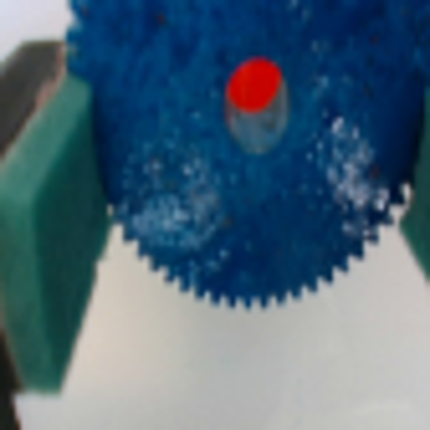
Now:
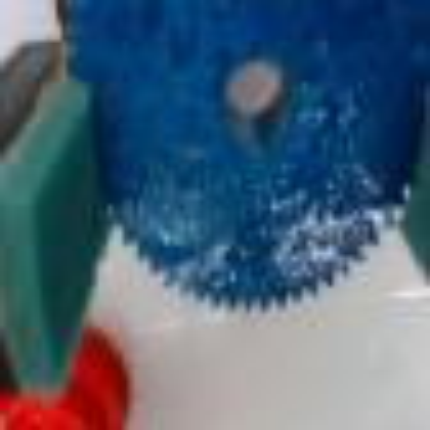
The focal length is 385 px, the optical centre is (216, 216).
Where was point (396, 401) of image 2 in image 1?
out of view
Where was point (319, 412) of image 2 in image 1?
out of view
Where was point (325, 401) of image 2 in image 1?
out of view
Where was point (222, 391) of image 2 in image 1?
out of view
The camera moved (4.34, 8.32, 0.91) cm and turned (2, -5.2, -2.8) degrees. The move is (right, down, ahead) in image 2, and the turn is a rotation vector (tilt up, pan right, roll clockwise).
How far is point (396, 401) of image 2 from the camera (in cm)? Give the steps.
In image 1: out of view, so can't triangulate
Depth by eye: about 34.2 cm
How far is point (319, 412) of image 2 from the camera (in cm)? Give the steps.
In image 1: out of view, so can't triangulate
Depth by eye: about 34.8 cm
